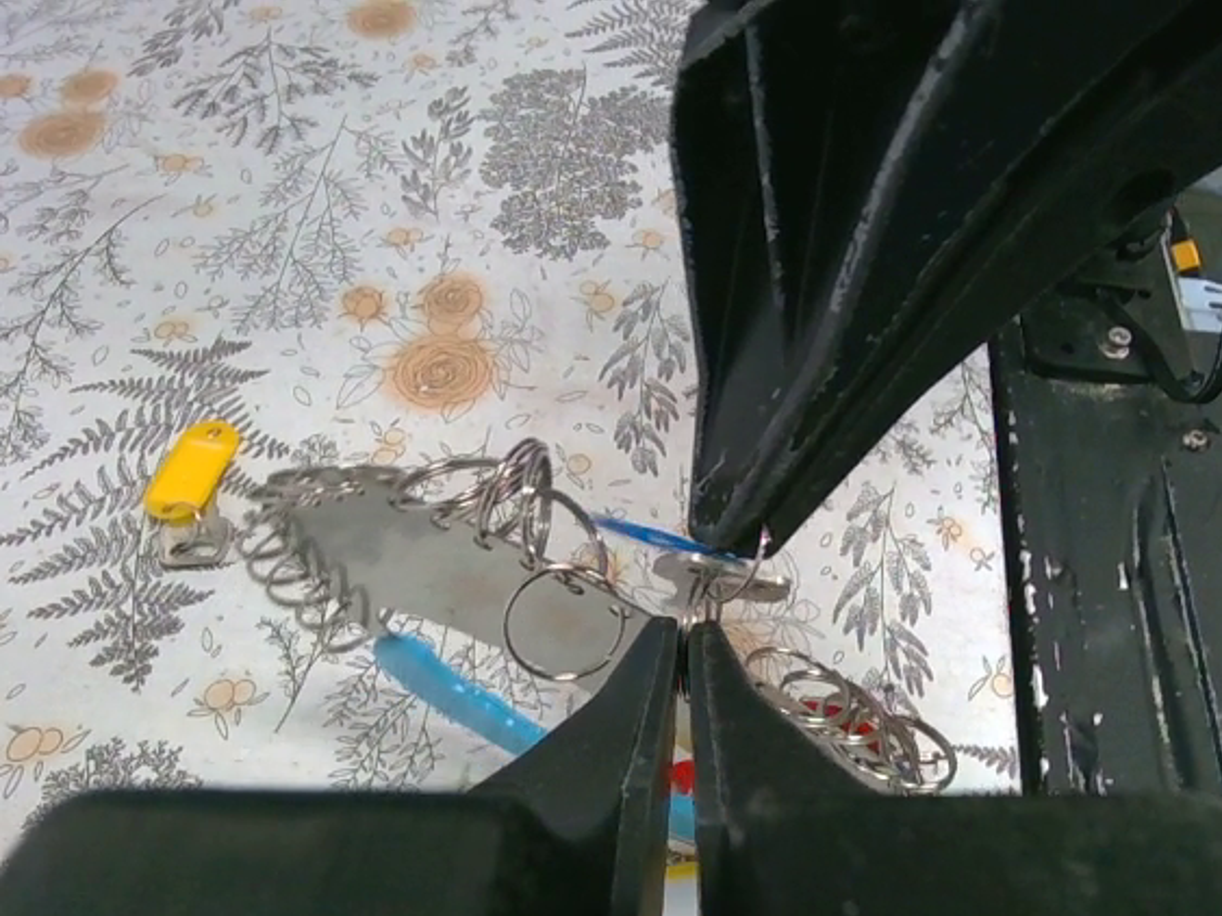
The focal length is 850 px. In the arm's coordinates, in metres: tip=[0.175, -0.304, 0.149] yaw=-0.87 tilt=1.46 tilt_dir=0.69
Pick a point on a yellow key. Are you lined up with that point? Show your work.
Yellow key: at (181, 491)
Spot straight below the gripper: (671, 829)
Gap right in the image: about -0.185 m
Gap up in the image: about 0.118 m
Image right, in the arm's axes = (cos(yaw), sin(yaw)) = (cos(-0.87), sin(-0.87)) = (0.645, -0.764)
Image up, in the arm's axes = (-sin(yaw), cos(yaw)) = (0.764, 0.645)
Move = gap right * image right + gap up * image up = -0.185 * (0.645, -0.764) + 0.118 * (0.764, 0.645) = (-0.029, 0.217) m
New position = tip + move = (0.175, -0.304) + (-0.029, 0.217) = (0.146, -0.087) m
Distance to move = sqrt((-0.029)^2 + 0.217^2) = 0.219 m
Lined up (within 0.02 m)? 0.219 >= 0.02, so no
